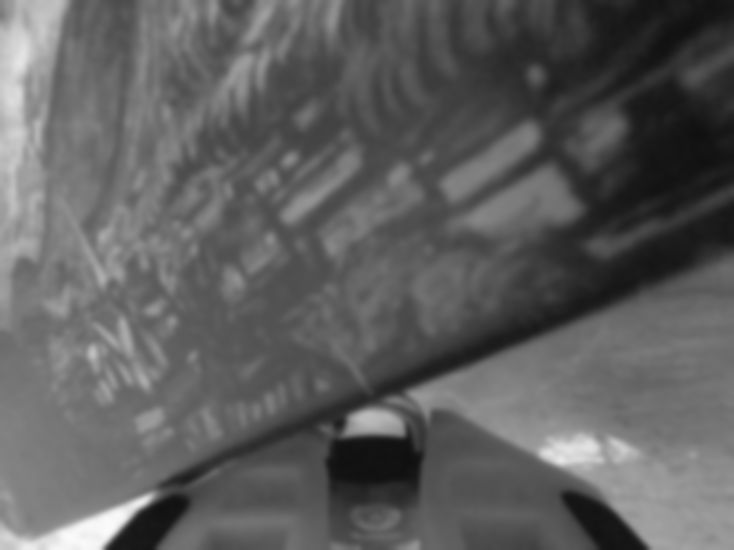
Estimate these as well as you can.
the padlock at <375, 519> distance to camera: 3.2 inches
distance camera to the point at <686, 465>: 3.5 inches
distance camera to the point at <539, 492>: 2.5 inches
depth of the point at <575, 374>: 3.9 inches
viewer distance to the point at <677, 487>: 3.6 inches
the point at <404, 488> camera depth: 3.1 inches
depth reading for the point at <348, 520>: 3.2 inches
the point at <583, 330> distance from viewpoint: 3.7 inches
